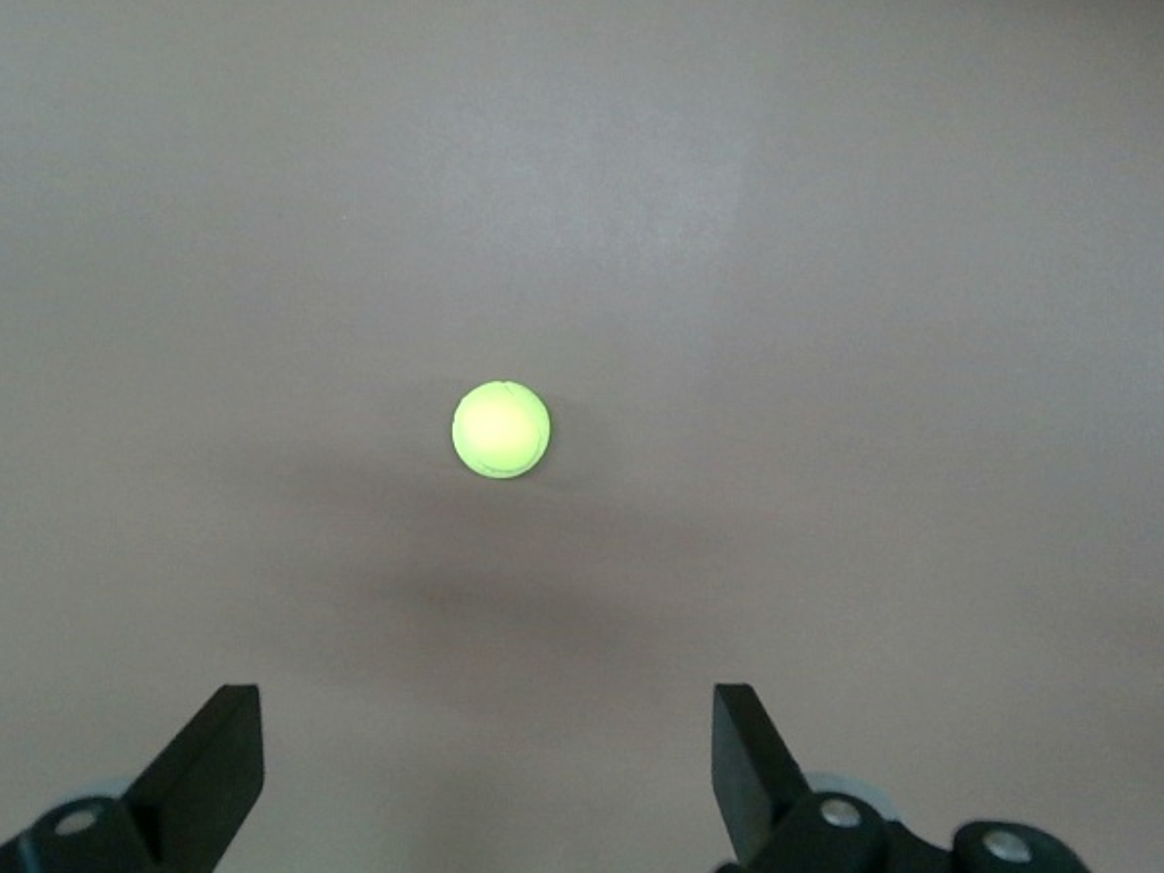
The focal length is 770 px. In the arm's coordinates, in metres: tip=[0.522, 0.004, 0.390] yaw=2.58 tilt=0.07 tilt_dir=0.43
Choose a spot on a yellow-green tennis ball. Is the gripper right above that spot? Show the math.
Yellow-green tennis ball: pixel (502, 417)
Going straight down, the gripper lands at: (543, 422)
Error right in the picture ≈ -0.026 m
Error up in the picture ≈ 0.005 m
Picture right, in the arm's axes = (cos(yaw), sin(yaw)) = (cos(2.58), sin(2.58)) = (-0.846, 0.533)
Picture up, in the arm's axes = (-sin(yaw), cos(yaw)) = (-0.533, -0.846)
Move = error right * picture right + error up * picture up = -0.026 * (-0.846, 0.533) + 0.005 * (-0.533, -0.846) = (0.019, -0.018) m
New position = tip + move = (0.522, 0.004) + (0.019, -0.018) = (0.541, -0.014) m
Length of the move = sqrt(0.019^2 + (-0.018)^2) = 0.026 m
Lined up (within 0.02 m)? 0.026 >= 0.02, so no
